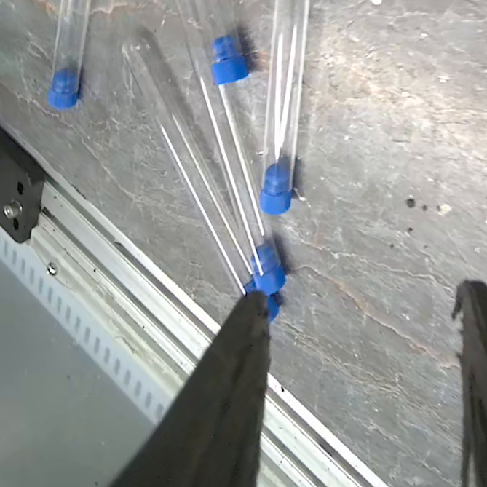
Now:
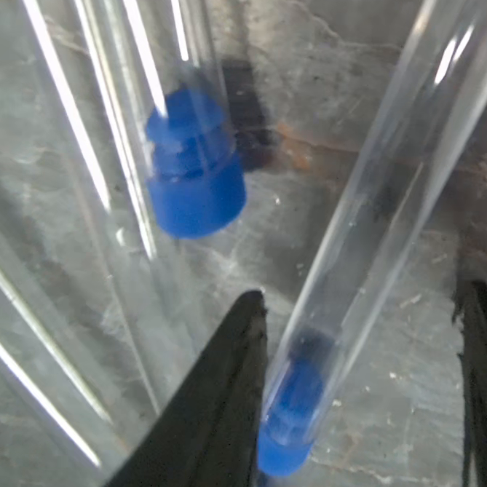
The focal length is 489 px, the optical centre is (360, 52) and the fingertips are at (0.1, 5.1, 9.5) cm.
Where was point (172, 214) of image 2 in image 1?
[218, 76]
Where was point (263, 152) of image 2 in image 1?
[255, 61]
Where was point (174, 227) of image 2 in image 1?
[219, 81]
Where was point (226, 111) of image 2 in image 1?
[239, 44]
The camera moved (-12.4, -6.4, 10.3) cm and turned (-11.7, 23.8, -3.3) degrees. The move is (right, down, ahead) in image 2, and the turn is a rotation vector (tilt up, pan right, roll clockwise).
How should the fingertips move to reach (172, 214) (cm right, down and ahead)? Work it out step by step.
Same point in image 1: (218, 76)
Lens distortion: small
Without the rotation = (218, 76) rotated by (11.7, -23.8, 3.3) degrees = (-54, -50)
Parallax in y = -50 - 214 = -264 px
Pixels from centre = -50 - 52 = -102 px
Depth = (focal length * move down - pixels from centre * move ahead) / parallax = (489 * (-6.4) - (-102) * 10.3) / (-264) = (-3129.6 - (-1050.6)) / (-264) = -2079 / (-264) = 7.9 cm
Right of the camera ~ -3.0 cm
Down from the camera ~ 2.4 cm
From the fingertips = (right, down, depth) - fingertips = (-3.0, 2.4, 7.9) - (0.1, 5.1, 9.5) = (-3.1, -2.7, -1.6) cm
Would the fingertips close on that exact spot? no
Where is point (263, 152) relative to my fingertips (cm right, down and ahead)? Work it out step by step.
Same point in image 1: (255, 61)
Lens distortion: small
Without the rotation = (255, 61) rotated by (11.7, -23.8, 3.3) degrees = (3, -65)
Parallax in x = 3 - 263 = -260 px
Pixels from centre = 3 - 360 = -357 px
Depth = (focal length * move right - pixels from centre * move ahead) / parallax = (489 * (-12.4) - (-357) * 10.3) / (-260) = (-6063.6 - (-3677.1)) / (-260) = -2386.5 / (-260) = 9.2 cm
Right of the camera ~ -1.8 cm
Down from the camera ~ 1.7 cm
From the fingertips = (right, down, depth) - fingertips = (-1.8, 1.7, 9.2) - (0.1, 5.1, 9.5) = (-1.9, -3.4, -0.3) cm
Would the fingertips close on that exact spot? no
